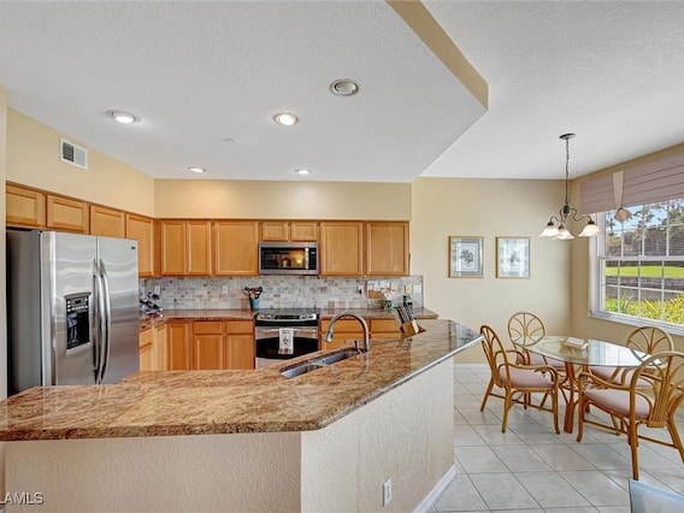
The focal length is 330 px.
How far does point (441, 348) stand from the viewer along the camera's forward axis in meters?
1.99

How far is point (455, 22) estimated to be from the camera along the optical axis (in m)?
1.57

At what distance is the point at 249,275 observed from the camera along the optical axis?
4178 millimetres

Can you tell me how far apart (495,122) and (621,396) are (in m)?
2.43

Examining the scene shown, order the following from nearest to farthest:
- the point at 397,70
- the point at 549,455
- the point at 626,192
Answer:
the point at 397,70
the point at 549,455
the point at 626,192

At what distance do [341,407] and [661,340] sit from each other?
3750 millimetres

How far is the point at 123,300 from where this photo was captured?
8.93 feet

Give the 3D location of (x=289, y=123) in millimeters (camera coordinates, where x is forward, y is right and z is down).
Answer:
(2352, -374, -955)

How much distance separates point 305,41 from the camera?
56.7 inches

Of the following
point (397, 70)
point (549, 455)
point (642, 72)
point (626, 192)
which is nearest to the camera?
point (397, 70)

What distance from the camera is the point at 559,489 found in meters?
2.18

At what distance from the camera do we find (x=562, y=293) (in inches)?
183

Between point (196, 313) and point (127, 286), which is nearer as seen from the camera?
point (127, 286)

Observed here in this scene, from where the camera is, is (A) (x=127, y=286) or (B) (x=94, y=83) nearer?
(B) (x=94, y=83)

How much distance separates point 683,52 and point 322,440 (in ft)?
9.06

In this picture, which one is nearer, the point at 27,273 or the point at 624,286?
the point at 27,273

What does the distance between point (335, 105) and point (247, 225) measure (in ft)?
8.22

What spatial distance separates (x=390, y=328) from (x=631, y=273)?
2978 millimetres

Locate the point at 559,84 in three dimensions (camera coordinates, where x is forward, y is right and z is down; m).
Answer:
(2.12, 1.42, -1.12)

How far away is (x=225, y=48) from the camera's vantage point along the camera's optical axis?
150 centimetres

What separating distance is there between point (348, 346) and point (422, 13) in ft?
6.20

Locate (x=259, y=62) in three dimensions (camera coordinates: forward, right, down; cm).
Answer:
(160, -40, -95)

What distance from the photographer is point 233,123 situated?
2378 mm
